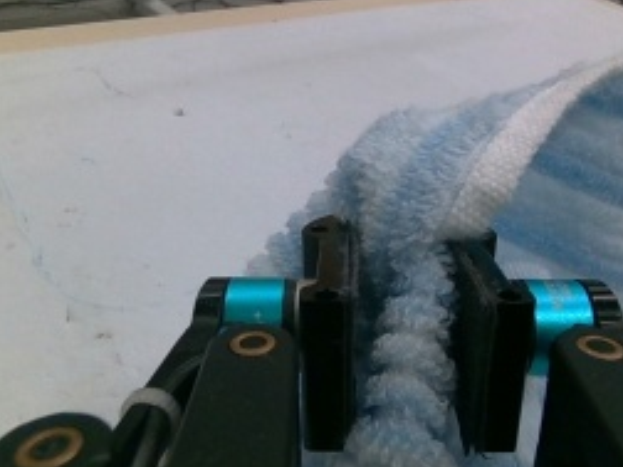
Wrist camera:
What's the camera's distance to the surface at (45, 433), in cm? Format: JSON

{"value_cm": 5.8}

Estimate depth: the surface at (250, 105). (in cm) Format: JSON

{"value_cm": 30.3}

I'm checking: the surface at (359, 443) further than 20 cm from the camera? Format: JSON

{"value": false}

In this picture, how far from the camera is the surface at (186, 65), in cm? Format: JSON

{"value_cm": 32.8}

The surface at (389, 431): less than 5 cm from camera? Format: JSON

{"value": false}

